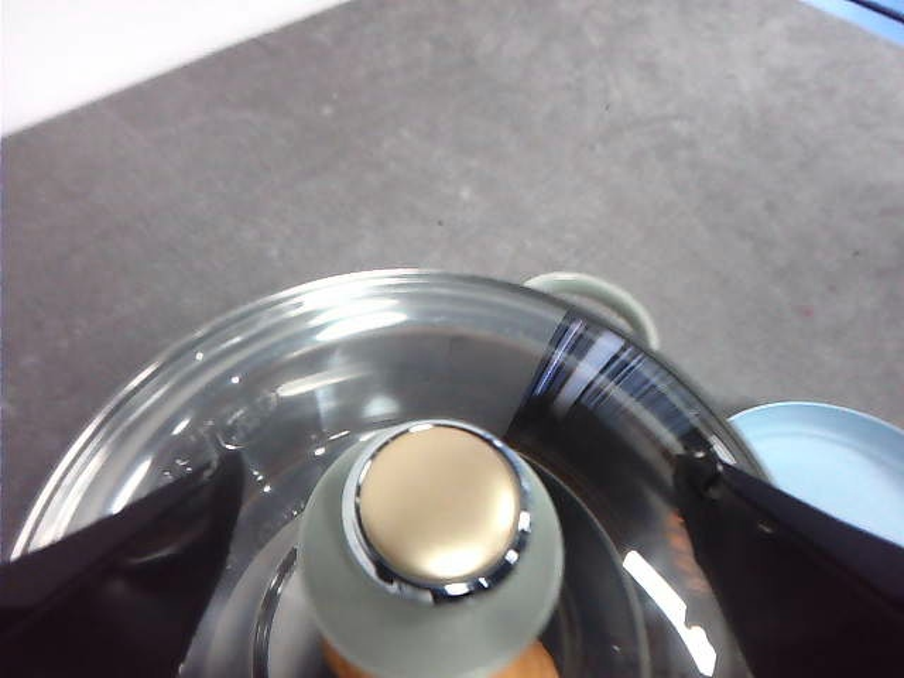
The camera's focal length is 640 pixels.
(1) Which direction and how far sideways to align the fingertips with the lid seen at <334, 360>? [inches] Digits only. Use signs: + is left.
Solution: +2.1
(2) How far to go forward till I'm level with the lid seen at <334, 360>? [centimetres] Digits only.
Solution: 12.7
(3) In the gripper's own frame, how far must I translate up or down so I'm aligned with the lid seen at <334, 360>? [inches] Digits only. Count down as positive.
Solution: +1.1
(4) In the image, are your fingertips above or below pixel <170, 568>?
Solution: above
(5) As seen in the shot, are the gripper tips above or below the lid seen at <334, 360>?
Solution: below
